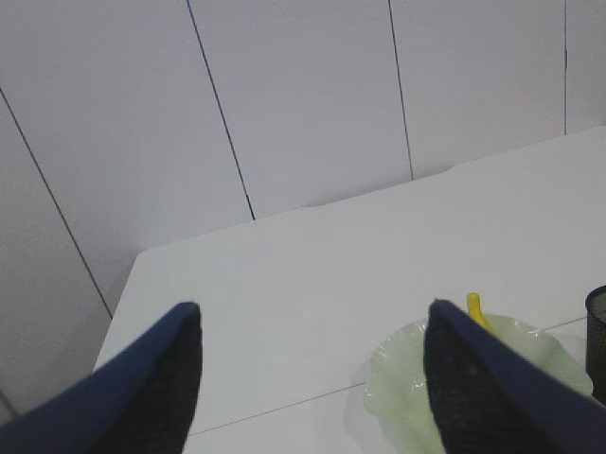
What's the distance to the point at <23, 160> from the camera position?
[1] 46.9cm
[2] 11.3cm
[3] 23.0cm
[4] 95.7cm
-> [4] 95.7cm
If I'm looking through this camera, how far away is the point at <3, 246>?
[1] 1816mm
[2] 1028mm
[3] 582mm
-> [2] 1028mm
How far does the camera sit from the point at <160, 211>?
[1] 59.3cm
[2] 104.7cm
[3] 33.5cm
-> [2] 104.7cm
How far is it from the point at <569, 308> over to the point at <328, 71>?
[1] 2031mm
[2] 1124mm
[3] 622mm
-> [3] 622mm
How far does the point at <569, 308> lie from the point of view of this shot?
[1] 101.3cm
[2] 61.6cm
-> [2] 61.6cm
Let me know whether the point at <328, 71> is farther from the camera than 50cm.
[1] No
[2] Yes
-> [2] Yes
